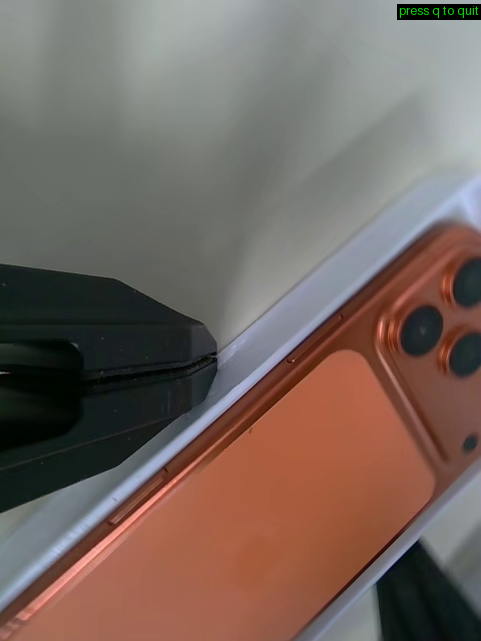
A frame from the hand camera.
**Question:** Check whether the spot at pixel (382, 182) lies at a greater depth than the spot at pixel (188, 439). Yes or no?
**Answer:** Yes

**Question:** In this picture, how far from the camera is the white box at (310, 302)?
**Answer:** About 3.7 in

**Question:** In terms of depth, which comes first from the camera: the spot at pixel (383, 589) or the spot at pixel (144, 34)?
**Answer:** The spot at pixel (144, 34)

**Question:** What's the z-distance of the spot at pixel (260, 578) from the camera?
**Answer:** About 3.7 in

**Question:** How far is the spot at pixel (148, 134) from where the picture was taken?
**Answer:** About 3.4 in

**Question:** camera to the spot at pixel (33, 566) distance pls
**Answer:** About 3.1 in

